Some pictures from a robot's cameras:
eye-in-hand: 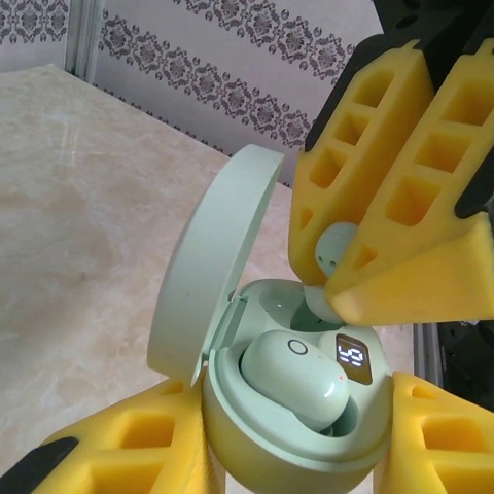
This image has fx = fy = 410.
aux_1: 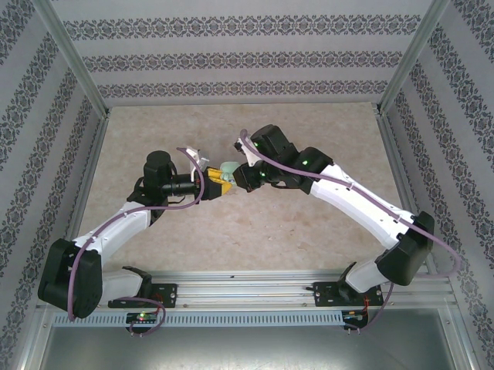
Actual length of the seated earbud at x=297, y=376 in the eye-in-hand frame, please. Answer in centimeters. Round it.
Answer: 2 cm
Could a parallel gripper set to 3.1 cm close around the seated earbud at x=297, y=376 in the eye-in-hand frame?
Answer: yes
